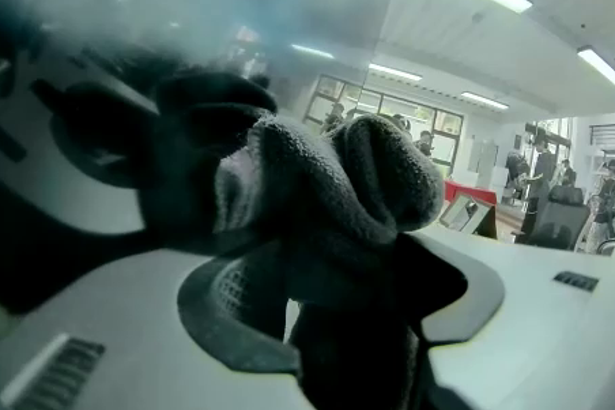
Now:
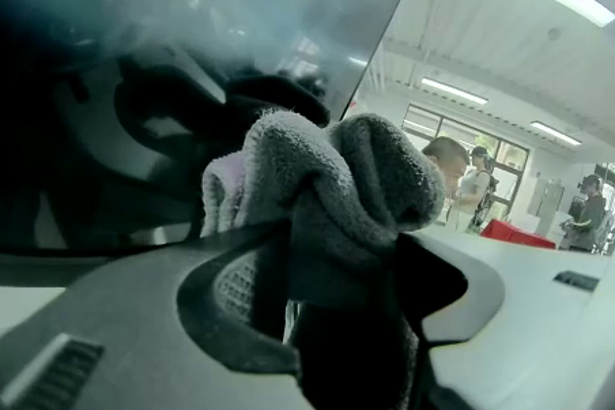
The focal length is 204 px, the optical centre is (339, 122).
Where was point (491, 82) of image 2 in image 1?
[423, 61]
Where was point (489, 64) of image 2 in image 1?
[420, 45]
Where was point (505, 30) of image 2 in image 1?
[433, 16]
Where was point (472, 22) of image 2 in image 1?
[404, 10]
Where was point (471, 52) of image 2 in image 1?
[404, 36]
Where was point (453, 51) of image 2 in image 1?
[388, 35]
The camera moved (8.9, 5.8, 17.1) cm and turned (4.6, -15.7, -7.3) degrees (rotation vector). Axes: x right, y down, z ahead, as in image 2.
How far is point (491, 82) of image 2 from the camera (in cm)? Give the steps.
Same point in image 1: (423, 61)
Lens distortion: too large to triangulate
Estimated depth ~ 297.0 cm
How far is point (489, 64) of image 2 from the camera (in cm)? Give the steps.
Same point in image 1: (420, 45)
Lens distortion: too large to triangulate
Estimated depth ~ 277.9 cm
